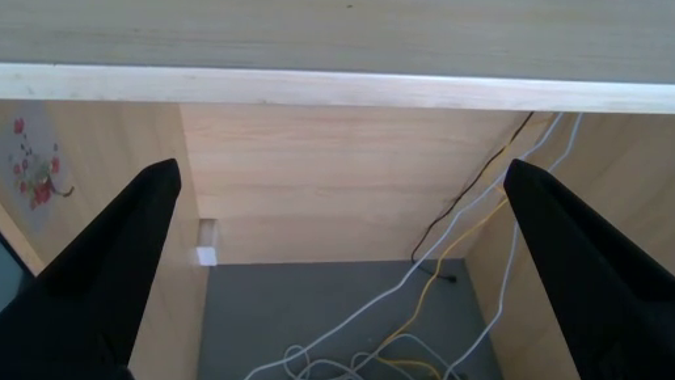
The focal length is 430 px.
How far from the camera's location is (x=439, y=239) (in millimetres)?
1162

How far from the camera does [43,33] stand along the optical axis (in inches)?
7.33

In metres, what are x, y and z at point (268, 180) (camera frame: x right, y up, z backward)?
(-0.152, 0.019, -0.919)

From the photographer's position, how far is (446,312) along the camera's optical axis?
45.08 inches

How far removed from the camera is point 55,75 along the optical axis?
174 millimetres

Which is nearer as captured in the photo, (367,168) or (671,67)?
(671,67)

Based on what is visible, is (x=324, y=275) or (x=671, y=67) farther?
(x=324, y=275)

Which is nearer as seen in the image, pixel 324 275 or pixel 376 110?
pixel 376 110

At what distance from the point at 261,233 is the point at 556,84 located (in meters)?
0.91

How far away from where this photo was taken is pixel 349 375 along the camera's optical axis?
3.347 ft

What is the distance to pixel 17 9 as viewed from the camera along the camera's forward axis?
0.20m

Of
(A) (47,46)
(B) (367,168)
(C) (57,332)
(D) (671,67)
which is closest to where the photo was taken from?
(C) (57,332)

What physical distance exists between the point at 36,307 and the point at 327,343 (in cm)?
104.4

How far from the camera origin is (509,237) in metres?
1.03

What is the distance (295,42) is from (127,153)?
1.180ft

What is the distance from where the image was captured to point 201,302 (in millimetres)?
1019

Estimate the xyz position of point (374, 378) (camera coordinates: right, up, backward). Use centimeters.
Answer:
(8.6, -45.2, -102.5)

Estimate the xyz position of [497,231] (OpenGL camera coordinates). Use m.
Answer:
(0.392, -0.104, -1.079)

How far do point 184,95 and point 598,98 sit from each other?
0.20 meters

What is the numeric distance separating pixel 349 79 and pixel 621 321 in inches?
5.45

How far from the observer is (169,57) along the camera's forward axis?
184 mm

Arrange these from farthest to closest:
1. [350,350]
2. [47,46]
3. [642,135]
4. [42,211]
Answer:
[350,350], [642,135], [42,211], [47,46]

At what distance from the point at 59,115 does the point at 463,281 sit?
109.1 centimetres
